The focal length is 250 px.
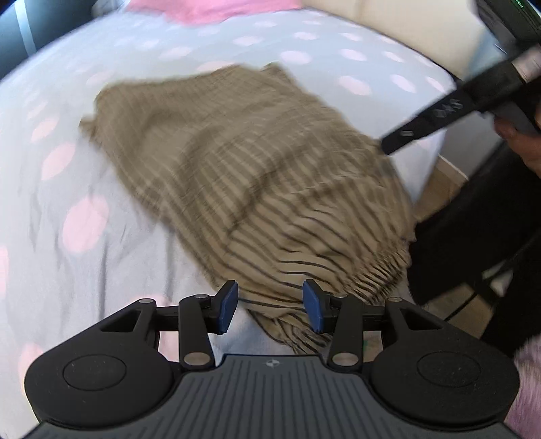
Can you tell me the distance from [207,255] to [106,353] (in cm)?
15.6

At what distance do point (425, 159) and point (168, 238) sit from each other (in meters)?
0.382

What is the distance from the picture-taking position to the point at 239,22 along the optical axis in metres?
0.594

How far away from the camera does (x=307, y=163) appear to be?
0.769 feet

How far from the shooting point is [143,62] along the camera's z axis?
1.409 ft

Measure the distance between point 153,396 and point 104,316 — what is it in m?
0.191

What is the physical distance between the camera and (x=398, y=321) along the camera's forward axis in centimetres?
7.5

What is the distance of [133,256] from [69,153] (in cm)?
22.8

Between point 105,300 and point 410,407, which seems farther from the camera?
point 105,300

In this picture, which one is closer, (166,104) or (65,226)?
(65,226)

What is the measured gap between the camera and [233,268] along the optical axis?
20.1 centimetres

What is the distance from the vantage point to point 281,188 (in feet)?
0.737

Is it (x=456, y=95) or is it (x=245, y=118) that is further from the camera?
(x=245, y=118)

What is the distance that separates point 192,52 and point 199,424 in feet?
2.039

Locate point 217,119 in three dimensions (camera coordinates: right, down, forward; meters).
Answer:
(-0.067, -0.130, 0.283)

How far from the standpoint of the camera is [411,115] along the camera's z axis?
38.5 centimetres

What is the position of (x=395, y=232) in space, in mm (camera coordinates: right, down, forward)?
(115, 6, 219)

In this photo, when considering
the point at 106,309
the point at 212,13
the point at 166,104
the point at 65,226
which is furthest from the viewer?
the point at 212,13

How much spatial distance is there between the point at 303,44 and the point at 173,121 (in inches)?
17.04

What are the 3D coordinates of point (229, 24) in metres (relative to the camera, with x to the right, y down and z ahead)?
(-0.132, -0.607, 0.577)

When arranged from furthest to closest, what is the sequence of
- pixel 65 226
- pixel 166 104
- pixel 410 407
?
pixel 166 104 → pixel 65 226 → pixel 410 407

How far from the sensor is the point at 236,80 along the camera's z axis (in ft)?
1.108

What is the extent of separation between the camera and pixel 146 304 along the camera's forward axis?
8.8 cm
